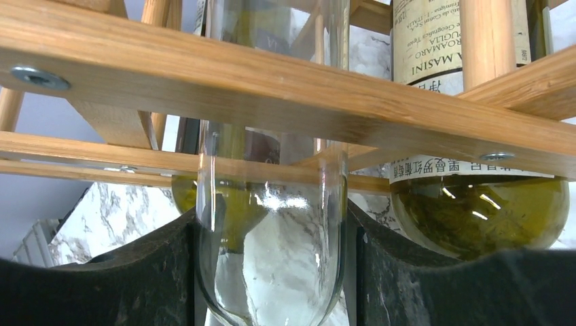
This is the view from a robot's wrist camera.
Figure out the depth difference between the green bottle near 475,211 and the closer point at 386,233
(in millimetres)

Just about 29 millimeters.

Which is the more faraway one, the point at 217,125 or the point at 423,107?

The more distant is the point at 217,125.

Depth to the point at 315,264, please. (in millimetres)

I'd say 100 millimeters.

